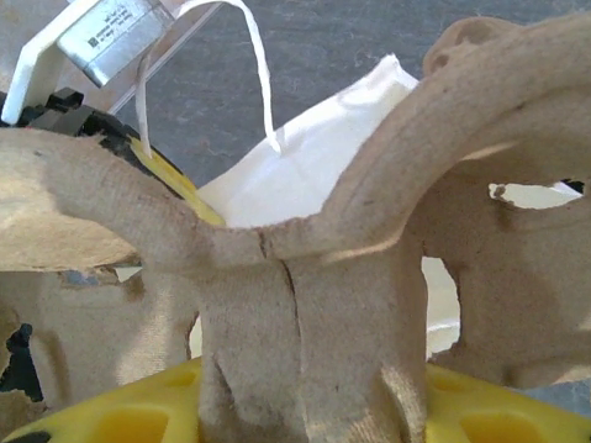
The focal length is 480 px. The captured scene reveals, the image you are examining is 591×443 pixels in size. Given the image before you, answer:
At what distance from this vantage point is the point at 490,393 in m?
0.075

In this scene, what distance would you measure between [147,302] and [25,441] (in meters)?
0.037

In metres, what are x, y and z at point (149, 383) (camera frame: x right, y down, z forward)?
(-0.024, 0.026, 0.081)

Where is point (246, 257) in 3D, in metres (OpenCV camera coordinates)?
(-0.006, 0.005, 0.064)

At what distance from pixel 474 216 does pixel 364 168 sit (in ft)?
0.119

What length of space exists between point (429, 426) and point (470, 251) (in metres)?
0.035

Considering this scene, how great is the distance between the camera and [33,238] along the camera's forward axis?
0.263 feet

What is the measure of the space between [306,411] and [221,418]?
12 millimetres

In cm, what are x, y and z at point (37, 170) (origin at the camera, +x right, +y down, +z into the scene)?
(-3.3, -0.6, 6.2)

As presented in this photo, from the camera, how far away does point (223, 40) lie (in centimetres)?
70.9

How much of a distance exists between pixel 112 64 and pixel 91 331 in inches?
5.07

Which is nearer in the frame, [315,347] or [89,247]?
[315,347]

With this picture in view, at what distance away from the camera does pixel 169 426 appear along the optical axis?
6.8 cm

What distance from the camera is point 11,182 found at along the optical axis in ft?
0.208

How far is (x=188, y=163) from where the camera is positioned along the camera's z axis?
62.0cm

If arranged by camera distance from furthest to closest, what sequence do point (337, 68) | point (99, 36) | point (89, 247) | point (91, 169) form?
point (337, 68) → point (99, 36) → point (89, 247) → point (91, 169)

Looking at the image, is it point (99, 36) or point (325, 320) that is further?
point (99, 36)

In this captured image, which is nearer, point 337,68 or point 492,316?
point 492,316

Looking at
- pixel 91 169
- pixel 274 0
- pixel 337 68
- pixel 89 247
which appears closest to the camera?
pixel 91 169

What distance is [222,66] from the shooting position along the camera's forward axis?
68.4cm

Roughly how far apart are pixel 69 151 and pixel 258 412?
4.3cm

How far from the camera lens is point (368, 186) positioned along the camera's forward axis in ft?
0.196

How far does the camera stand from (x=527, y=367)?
0.312 feet
